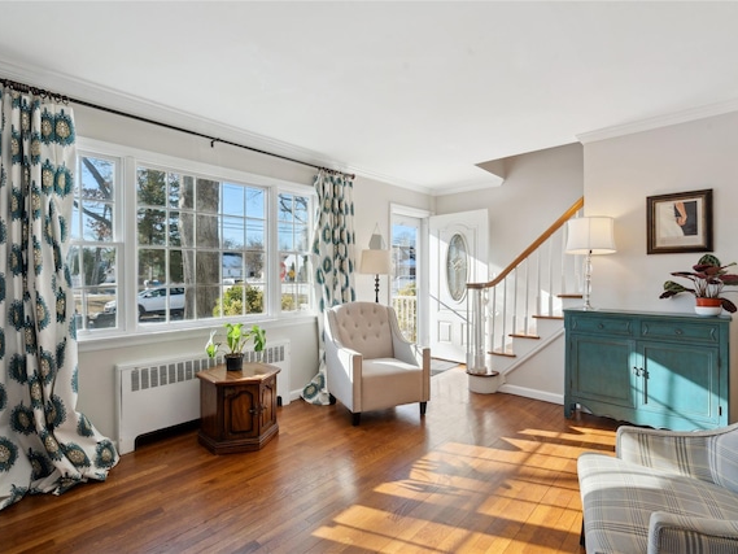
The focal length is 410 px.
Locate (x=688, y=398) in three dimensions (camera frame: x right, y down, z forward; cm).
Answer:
(225, 86, 295)

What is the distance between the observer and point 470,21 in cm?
199

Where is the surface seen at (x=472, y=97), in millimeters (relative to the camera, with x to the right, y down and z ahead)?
(724, -1254, 2872)

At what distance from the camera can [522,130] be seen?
139 inches

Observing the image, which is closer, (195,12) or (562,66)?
(195,12)

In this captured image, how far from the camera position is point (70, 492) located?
2.26 metres

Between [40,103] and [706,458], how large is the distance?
384cm

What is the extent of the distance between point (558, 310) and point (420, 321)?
1953 millimetres

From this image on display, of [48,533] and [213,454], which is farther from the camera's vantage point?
[213,454]

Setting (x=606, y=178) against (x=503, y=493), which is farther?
(x=606, y=178)

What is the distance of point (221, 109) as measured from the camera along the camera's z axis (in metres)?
3.00

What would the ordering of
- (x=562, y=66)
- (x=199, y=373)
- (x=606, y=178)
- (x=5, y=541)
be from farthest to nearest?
(x=606, y=178) > (x=199, y=373) > (x=562, y=66) > (x=5, y=541)

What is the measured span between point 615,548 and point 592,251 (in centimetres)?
260

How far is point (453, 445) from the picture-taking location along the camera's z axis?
2.96 meters

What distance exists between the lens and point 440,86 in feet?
8.77

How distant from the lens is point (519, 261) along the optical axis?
4226mm

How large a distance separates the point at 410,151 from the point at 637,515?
3.39 meters

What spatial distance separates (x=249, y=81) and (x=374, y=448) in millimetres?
2617

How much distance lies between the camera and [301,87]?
2663 mm

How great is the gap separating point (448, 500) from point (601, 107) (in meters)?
2.94

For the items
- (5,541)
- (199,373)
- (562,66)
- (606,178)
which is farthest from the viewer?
(606,178)

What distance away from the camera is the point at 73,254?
266cm

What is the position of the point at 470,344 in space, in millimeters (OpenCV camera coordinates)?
(1136, 762, 4624)
